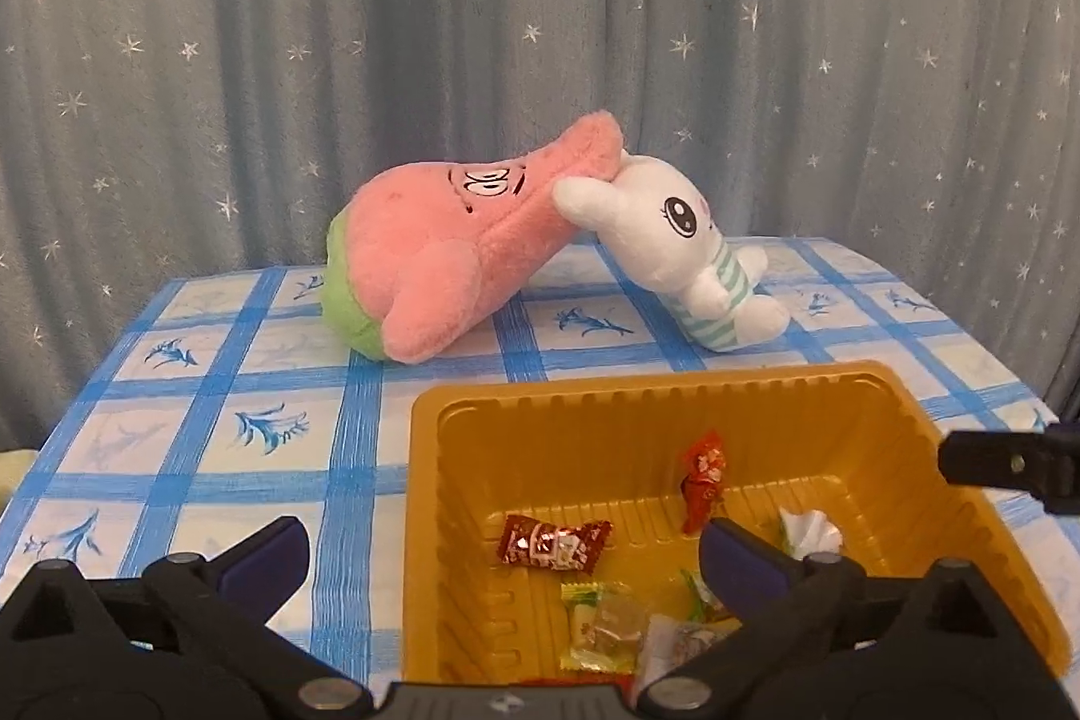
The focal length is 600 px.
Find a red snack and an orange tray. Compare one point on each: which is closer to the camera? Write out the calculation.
Red snack: pixel (536, 544), depth ≈ 27.4 cm
Orange tray: pixel (843, 443), depth ≈ 30.9 cm
Comparison: 27.4 < 30.9
Closer to the camera: red snack
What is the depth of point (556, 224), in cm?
39.5
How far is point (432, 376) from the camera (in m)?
0.42
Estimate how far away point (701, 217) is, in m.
0.39
